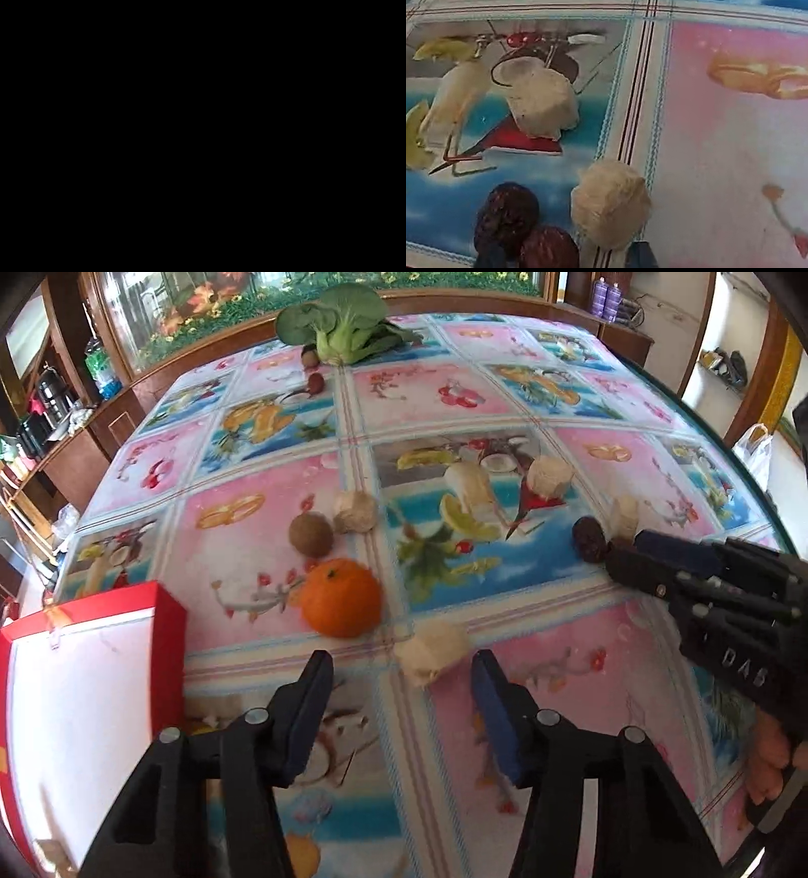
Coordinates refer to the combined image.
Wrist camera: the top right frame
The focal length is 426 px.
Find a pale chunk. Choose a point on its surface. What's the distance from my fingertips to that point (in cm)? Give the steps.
Where the fingertips would meet: at (568, 261), depth ≈ 12.9 cm
Pale chunk: at (610, 203), depth ≈ 12.0 cm
Ahead = object depth - fingertip depth = 12.0 - 12.9 = -0.9 cm
Right of the fingertips ≈ 1.2 cm
Down from the fingertips ≈ -2.0 cm
Total distance = sqrt(ahead^2 + right^2 + down^2) = sqrt((-0.9)^2 + 1.2^2 + (-2.0)^2) = 2.5 cm
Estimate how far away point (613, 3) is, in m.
0.212
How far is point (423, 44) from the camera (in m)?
0.221
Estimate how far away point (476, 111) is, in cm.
18.2
